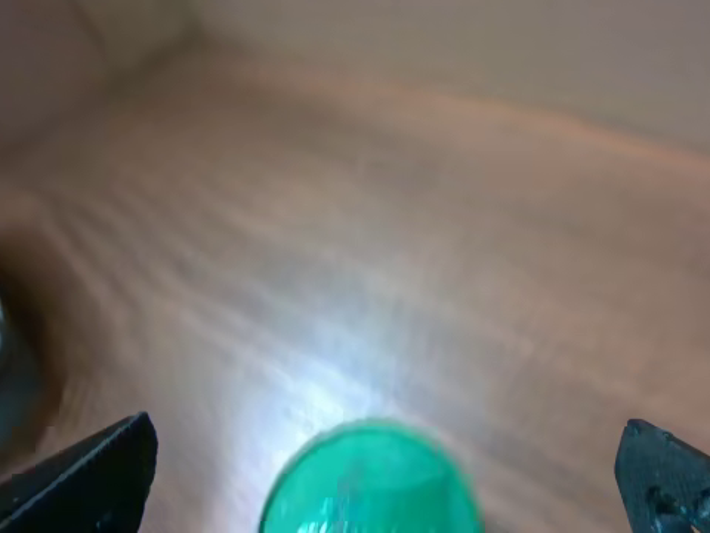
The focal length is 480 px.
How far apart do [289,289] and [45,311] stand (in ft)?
0.59

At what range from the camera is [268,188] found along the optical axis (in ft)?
1.23

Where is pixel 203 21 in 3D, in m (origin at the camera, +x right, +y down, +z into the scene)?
(-0.179, -0.291, 0.578)

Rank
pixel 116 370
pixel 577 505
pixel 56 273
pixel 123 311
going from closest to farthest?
pixel 577 505, pixel 116 370, pixel 123 311, pixel 56 273

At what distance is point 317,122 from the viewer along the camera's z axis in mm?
417

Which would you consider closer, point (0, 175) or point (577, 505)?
point (577, 505)

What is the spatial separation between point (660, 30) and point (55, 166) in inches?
19.77

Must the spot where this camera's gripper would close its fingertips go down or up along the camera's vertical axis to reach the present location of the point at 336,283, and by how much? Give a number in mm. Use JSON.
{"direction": "up", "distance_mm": 24}

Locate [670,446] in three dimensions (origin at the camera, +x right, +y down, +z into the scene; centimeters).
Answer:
(5.2, 3.0, 7.5)

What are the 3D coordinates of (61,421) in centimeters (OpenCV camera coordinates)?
(-16.8, 8.9, 28.6)

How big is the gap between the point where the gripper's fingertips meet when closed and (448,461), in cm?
14.4

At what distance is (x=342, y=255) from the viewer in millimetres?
315

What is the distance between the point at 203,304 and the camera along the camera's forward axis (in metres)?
0.32

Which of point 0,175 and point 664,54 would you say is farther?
point 0,175

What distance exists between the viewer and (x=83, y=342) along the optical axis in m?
0.32

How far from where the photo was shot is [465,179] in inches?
13.12

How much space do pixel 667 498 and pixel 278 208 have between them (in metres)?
0.31

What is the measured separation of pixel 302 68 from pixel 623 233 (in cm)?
34.4

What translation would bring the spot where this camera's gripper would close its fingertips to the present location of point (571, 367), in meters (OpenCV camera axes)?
(0.103, 0.016, 0.139)

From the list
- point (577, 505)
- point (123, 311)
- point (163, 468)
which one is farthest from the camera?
point (123, 311)

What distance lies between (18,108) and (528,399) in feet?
1.84

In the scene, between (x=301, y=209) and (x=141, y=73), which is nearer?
(x=301, y=209)

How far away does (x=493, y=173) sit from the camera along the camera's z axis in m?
0.33

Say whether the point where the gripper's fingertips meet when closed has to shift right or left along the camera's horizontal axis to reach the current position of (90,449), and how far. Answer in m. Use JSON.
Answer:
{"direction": "left", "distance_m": 0.048}

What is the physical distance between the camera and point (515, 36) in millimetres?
327

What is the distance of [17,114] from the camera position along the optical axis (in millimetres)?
512

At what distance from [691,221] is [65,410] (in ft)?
1.26
